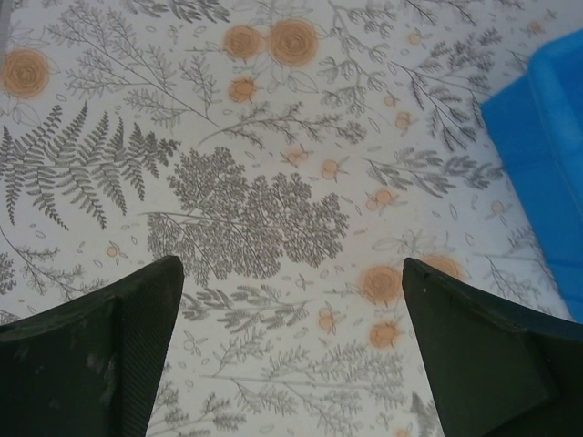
What's the depth of the bin at 547,155 in this frame? [cm] Leave out the unit.
Answer: 22.3
So how far away from us is the surface at 557,258 in this picture? [cm] Leave out the unit.
Answer: 25.7
what's the gap in depth from the surface at 578,238 to the surface at 69,266
[cm] Leave out the unit.
Answer: 5.4
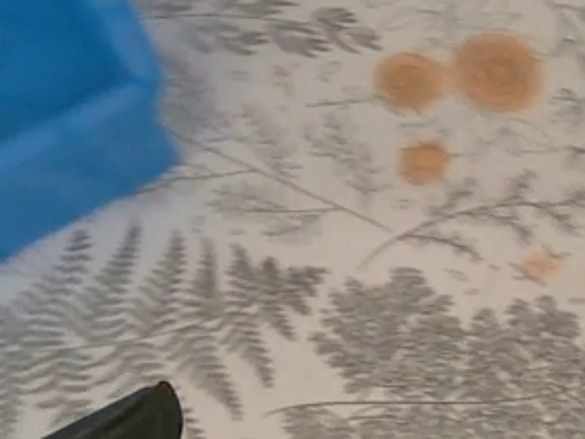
What's the depth of the surface at 5,130 in this frame? [cm] Leave out the unit.
Answer: 36.8
So how far away from us is the surface at 36,186 in this picture? [cm] Leave out the unit.
Answer: 31.1
what's the gap in depth from the bin at 23,155 to the surface at 334,277
[cm] Leave out the unit.
Answer: 6.1
